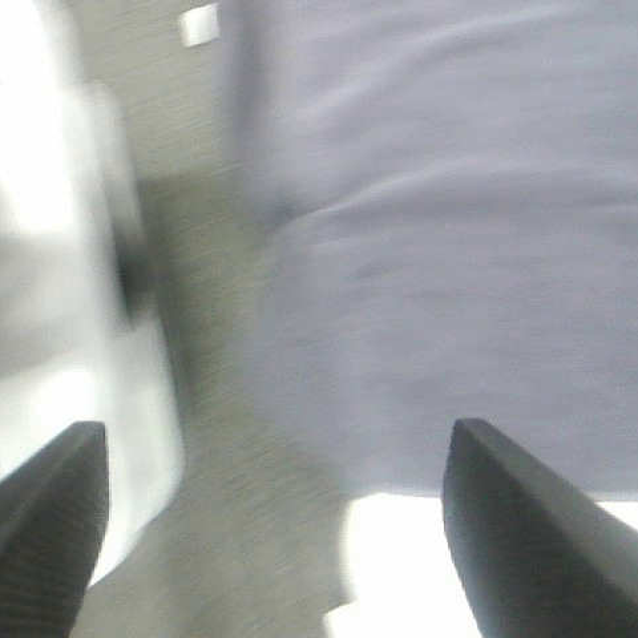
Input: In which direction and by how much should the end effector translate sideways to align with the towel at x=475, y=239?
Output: Close to 10.7 cm right.
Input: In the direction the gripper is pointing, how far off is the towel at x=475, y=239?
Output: I'd say 22.5 cm.
